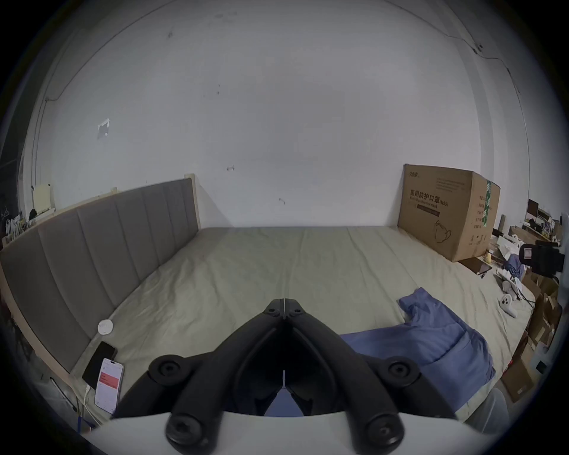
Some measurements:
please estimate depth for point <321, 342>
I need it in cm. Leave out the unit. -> 6.3
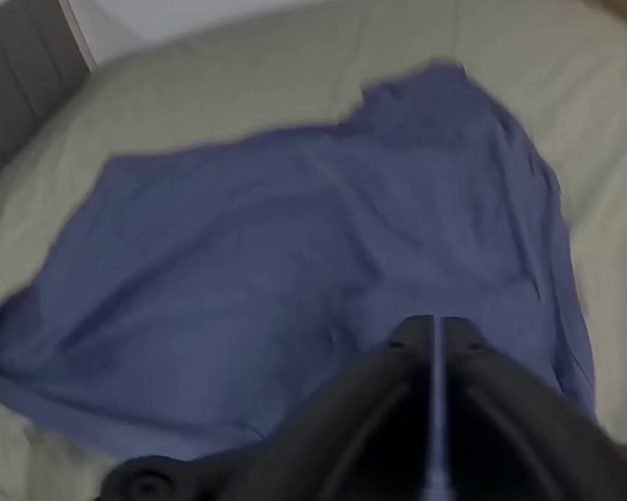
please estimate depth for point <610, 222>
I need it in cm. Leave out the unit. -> 29.8
